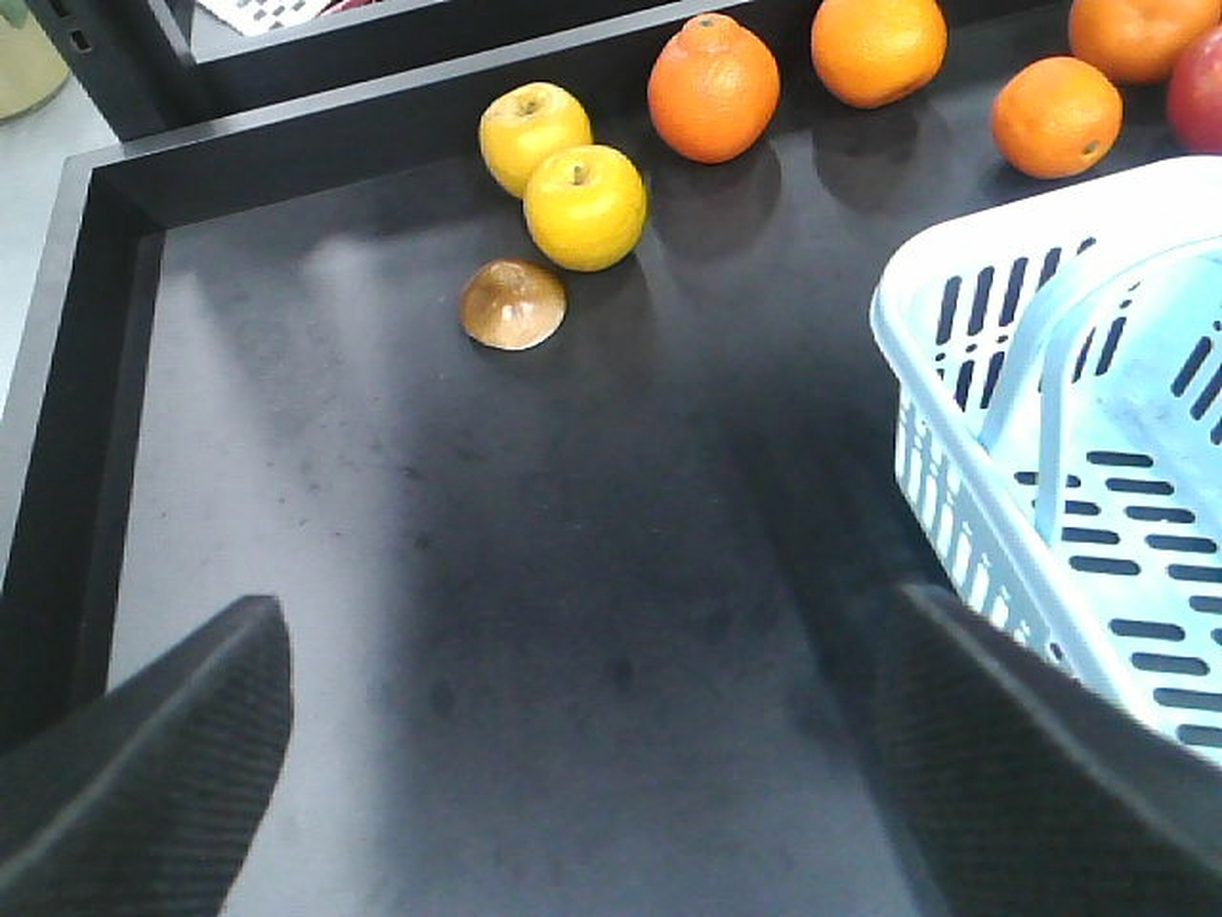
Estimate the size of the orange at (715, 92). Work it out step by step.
True span ≈ 9.1 cm
Endpoints: (666, 43), (759, 137)
Apparent span = √((759 - 666)² + (137 - 43)²) = 132 px
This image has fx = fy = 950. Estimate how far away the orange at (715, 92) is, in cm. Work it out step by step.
Distance = focal length × true span / apparent span = 950 × 9.1 / 132 = 65.5 cm
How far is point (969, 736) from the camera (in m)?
0.100
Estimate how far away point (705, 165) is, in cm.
69.7
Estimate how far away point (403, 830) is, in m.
0.445
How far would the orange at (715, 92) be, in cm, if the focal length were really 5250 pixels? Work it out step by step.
Distance = focal length × true span / apparent span = 5250 × 9.1 / 132 = 361.9 cm
